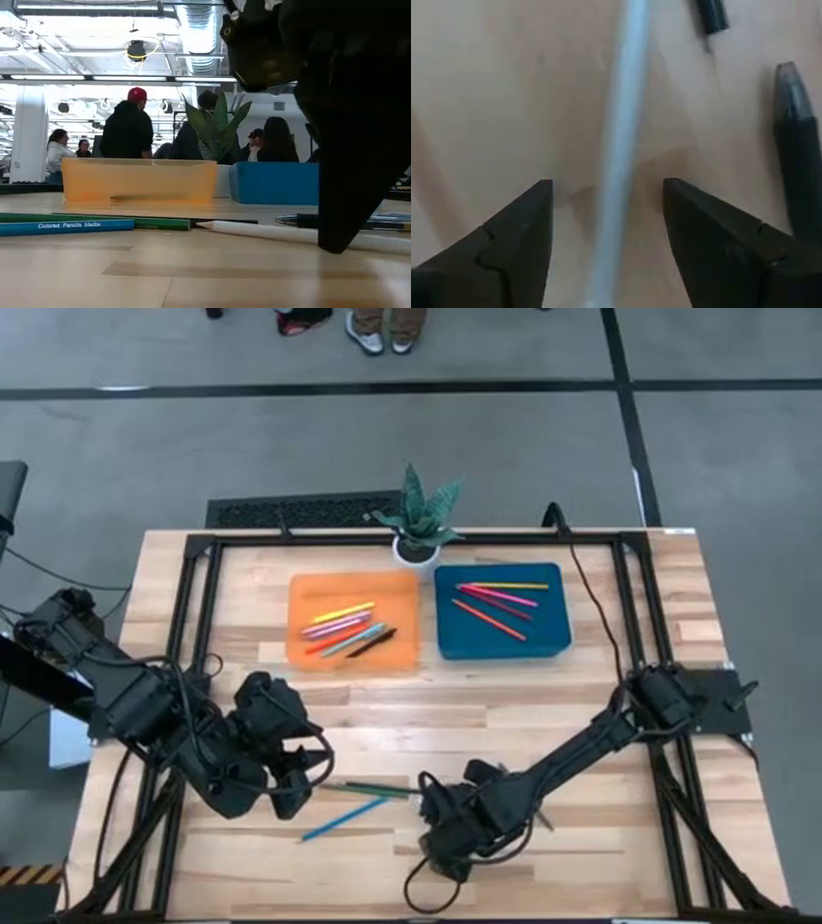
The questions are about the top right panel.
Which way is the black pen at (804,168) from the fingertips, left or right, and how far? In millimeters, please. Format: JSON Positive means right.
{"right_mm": 54}
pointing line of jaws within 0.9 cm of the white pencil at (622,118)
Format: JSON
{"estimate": false}
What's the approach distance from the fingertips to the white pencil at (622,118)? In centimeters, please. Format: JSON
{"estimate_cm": 0.6}
